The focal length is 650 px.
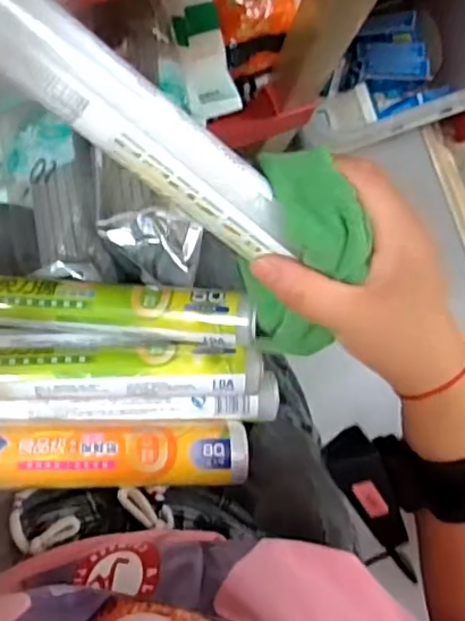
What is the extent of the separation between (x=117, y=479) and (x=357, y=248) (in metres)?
0.233

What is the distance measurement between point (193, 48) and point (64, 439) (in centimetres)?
42.4

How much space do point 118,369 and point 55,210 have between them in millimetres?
153

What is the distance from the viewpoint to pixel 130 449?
17.51 inches

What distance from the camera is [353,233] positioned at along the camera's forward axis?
1.045 ft

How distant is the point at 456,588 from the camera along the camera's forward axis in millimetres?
381

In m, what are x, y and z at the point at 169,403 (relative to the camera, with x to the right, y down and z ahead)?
(-0.048, 0.068, 0.475)

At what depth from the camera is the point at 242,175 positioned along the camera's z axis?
1.031 feet

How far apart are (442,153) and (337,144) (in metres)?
0.163

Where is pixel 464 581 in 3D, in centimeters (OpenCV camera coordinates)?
(12.7, 15.1, 37.7)

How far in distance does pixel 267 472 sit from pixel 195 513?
0.071m

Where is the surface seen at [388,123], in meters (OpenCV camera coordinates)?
(0.241, -0.296, 1.067)

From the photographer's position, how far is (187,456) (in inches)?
17.75

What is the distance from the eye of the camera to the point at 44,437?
1.432ft

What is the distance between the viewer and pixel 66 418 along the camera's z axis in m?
0.466

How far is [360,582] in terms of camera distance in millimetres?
319

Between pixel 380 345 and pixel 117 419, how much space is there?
215mm

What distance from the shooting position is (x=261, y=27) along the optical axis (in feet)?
2.273
